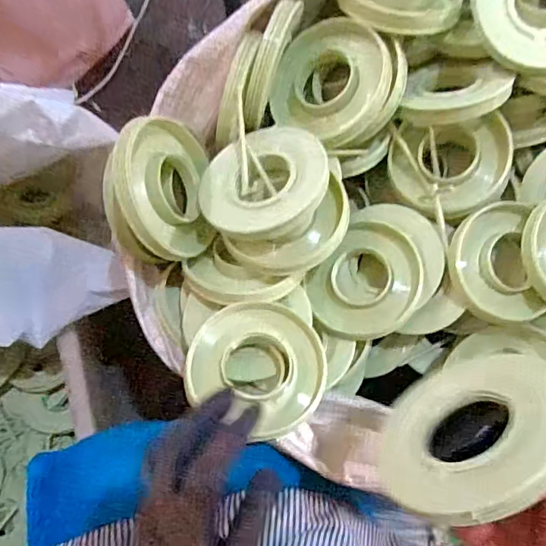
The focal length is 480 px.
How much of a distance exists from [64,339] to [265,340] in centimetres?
36.0

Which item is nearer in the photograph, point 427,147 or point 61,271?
point 427,147

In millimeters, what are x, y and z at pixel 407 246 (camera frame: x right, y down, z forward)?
(149, -24, 529)

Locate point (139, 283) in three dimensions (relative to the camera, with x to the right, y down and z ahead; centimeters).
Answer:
(-14.1, 1.8, 53.6)

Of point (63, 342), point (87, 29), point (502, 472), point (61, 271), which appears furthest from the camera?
point (87, 29)

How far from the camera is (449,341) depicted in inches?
23.06

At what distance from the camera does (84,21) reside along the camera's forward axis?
4.021 ft

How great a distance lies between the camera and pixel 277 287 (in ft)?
1.61

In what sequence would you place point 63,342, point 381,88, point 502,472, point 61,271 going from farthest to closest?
1. point 61,271
2. point 63,342
3. point 381,88
4. point 502,472

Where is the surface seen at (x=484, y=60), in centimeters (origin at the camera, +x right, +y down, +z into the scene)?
(22.9, -22.0, 55.0)

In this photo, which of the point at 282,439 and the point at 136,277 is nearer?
the point at 282,439

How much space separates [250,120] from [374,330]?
25.6 centimetres

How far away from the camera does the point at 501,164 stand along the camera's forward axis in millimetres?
538

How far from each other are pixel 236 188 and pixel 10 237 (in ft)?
1.41

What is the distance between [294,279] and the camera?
0.50 m

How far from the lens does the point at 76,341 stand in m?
0.68

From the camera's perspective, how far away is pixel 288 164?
0.50 metres

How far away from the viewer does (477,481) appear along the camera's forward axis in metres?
0.25

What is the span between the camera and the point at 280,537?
417 millimetres

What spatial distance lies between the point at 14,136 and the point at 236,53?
0.913ft

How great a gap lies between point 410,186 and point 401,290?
12.7cm

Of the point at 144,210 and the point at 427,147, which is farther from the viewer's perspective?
the point at 427,147

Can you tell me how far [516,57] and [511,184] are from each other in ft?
0.42
